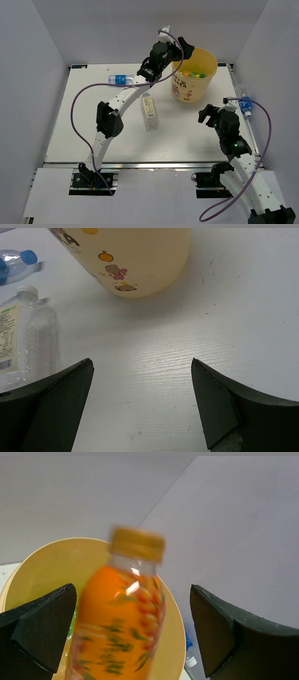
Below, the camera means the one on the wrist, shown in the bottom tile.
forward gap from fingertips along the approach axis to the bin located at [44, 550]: 8.8 centimeters
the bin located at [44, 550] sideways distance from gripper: left 10.9 centimeters
